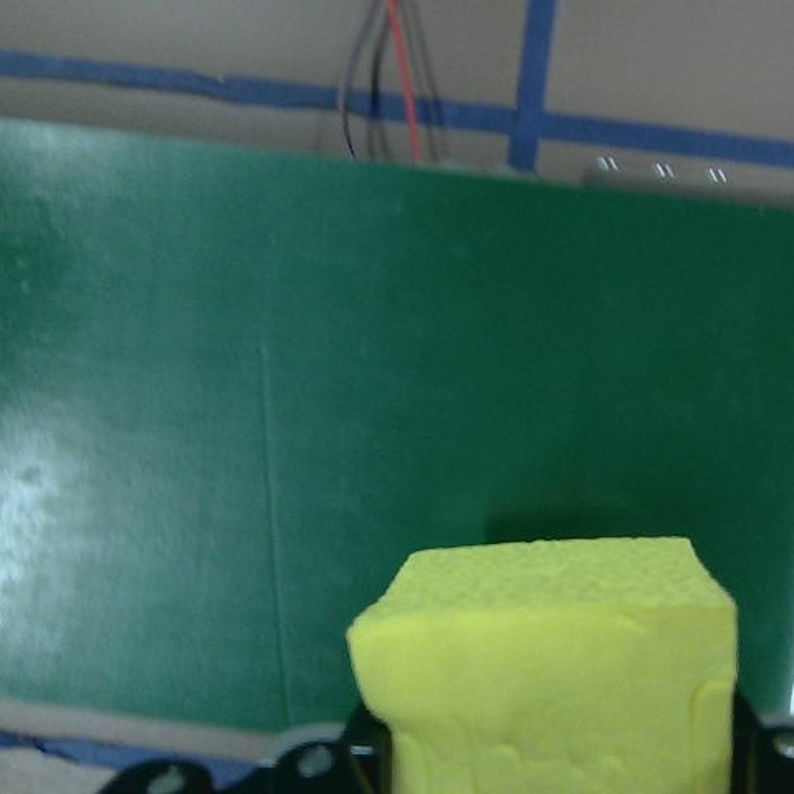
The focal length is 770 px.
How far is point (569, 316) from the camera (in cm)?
19.4
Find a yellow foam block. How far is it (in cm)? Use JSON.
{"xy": [546, 665], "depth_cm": 13.0}
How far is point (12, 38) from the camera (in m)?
0.268
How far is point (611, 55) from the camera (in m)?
0.263
